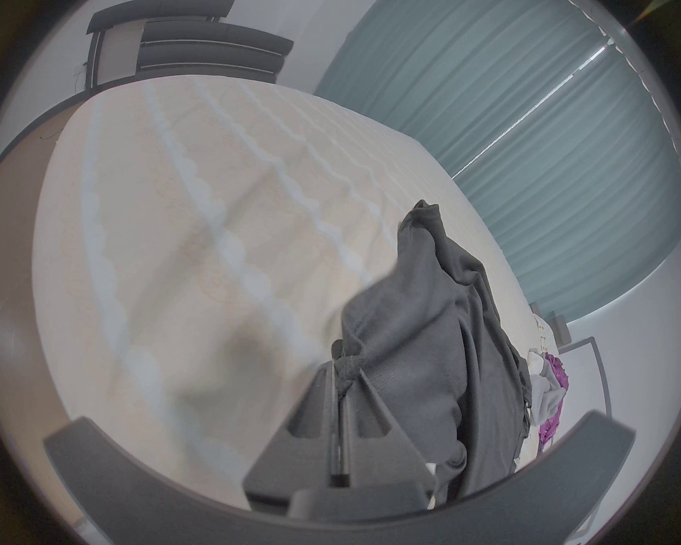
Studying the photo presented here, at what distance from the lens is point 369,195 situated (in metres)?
0.223

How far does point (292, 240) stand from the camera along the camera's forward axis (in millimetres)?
130

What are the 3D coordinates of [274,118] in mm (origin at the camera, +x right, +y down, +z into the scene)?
(-93, -218, 204)

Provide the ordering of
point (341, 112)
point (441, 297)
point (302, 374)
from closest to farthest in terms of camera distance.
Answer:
point (302, 374)
point (441, 297)
point (341, 112)

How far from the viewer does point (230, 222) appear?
0.109m

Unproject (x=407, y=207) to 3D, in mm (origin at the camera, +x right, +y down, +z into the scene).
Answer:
(107, -103, 276)

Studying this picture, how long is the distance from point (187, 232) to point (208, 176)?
0.178ft

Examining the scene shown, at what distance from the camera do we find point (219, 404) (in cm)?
6.6

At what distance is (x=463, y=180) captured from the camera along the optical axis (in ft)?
3.802

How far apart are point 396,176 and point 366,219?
0.208 metres

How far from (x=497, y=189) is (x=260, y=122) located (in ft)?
5.151

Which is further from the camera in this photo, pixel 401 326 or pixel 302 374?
pixel 401 326

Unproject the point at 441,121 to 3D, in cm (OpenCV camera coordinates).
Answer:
(76.4, -113.5, 103.5)

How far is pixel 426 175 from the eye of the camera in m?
0.516

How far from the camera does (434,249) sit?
0.715ft

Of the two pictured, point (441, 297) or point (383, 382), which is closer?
point (383, 382)

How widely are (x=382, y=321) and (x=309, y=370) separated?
6.0 cm

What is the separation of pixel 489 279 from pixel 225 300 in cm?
54.9

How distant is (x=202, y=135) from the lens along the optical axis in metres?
0.126

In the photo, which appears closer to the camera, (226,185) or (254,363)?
(254,363)

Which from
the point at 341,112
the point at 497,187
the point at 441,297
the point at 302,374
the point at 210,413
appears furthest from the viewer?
the point at 497,187

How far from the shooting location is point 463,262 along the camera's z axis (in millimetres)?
246

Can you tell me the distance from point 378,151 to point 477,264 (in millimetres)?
301
